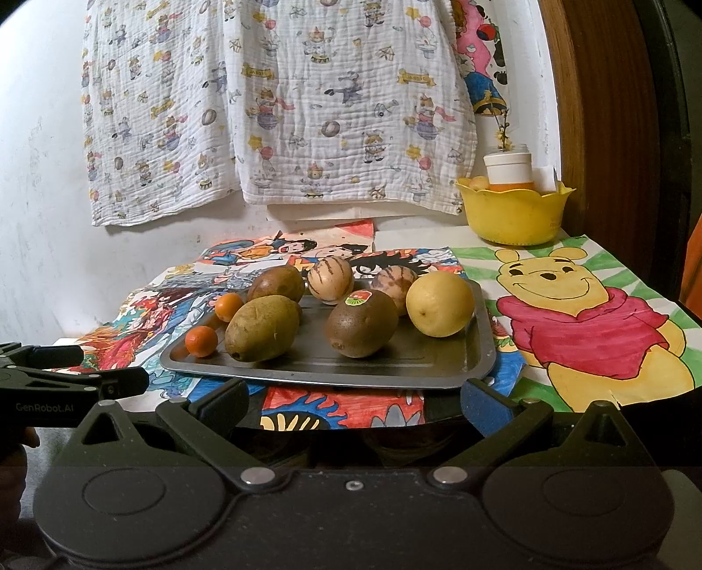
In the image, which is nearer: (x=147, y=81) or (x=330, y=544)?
(x=330, y=544)

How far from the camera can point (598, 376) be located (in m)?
0.201

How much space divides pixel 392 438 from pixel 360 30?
2.171 ft

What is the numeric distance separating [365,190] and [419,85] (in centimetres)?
23.3

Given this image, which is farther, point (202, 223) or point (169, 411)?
point (202, 223)

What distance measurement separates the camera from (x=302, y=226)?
67.1 centimetres

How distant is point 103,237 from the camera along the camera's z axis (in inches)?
28.91

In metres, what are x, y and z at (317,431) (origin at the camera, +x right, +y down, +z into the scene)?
(-0.024, 0.083, 0.199)

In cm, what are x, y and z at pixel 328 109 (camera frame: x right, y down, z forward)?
(-5.0, -36.6, 54.5)

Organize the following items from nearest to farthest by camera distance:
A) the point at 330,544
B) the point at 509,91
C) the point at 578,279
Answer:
the point at 330,544 → the point at 578,279 → the point at 509,91

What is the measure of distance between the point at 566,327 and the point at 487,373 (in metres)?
0.138

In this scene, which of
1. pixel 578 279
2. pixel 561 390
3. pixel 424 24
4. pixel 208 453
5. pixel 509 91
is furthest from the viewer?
pixel 509 91

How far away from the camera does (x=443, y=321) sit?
0.822 feet

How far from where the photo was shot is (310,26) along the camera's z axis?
0.467 metres

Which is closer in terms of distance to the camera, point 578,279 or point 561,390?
point 561,390

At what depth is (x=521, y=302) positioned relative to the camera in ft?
1.070

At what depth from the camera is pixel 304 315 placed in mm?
358

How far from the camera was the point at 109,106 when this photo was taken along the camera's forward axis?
0.549 metres

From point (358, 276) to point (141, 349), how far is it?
299 mm

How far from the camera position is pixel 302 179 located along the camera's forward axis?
1.975 ft

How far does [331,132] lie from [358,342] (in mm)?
479

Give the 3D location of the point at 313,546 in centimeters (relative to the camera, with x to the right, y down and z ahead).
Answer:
(-0.6, 3.6, 3.8)

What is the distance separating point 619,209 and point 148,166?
3.318ft
